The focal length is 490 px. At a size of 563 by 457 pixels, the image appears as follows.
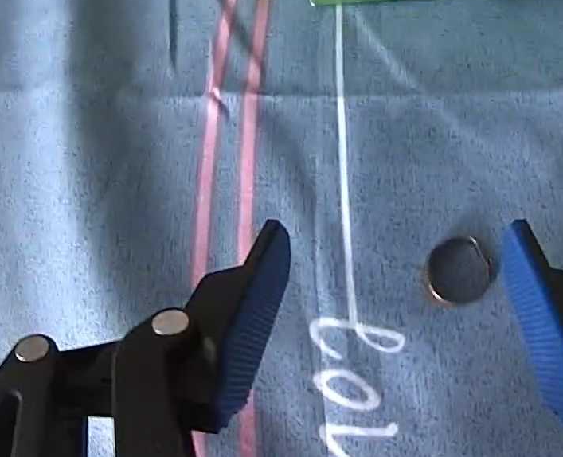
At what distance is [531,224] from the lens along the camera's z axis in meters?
0.134

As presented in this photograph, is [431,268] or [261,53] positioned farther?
[261,53]

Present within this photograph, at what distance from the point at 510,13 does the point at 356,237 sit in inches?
4.25

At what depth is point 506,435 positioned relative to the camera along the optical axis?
4.64 inches

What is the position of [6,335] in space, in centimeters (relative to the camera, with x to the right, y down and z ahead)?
(-10.0, 4.4, 15.5)

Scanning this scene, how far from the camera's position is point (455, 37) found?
161mm

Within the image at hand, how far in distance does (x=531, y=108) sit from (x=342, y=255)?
0.081m

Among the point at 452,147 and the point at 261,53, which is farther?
the point at 261,53

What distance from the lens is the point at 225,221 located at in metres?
0.154

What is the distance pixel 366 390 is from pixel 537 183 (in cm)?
8.2

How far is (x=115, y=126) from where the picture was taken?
6.80 inches

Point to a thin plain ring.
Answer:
(462,271)

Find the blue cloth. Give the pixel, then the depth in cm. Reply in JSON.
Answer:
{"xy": [35, 94], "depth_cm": 18.7}

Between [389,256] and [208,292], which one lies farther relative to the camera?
[389,256]

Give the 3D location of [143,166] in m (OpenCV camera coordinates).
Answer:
(-0.048, -0.019, 0.166)

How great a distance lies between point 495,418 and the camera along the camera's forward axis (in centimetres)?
12.0

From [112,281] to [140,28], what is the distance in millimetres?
105

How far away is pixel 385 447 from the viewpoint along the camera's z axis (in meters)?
0.124

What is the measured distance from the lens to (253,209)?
154 mm
